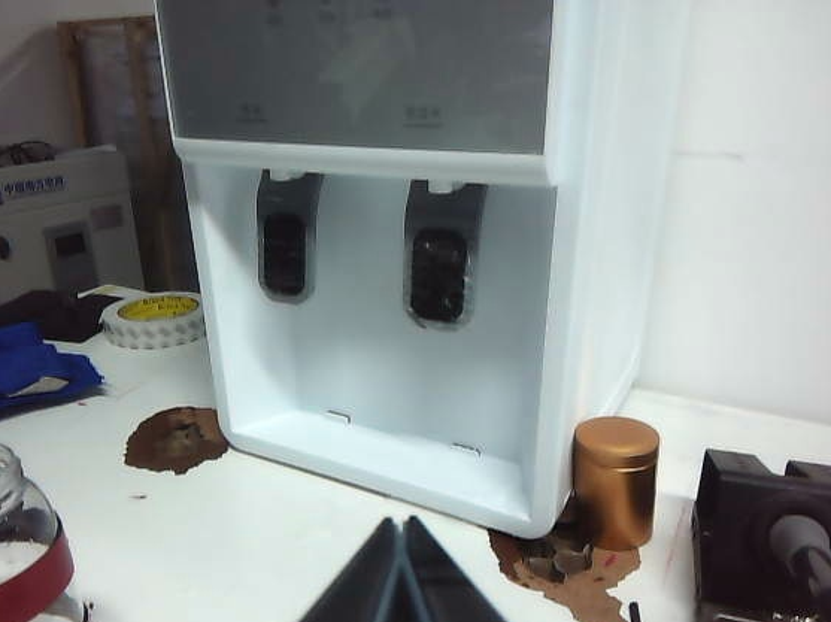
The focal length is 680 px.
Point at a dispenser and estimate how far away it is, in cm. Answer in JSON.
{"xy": [427, 178], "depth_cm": 32.8}
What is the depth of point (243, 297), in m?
0.452
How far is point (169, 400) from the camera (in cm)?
57.3
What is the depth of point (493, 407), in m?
0.426
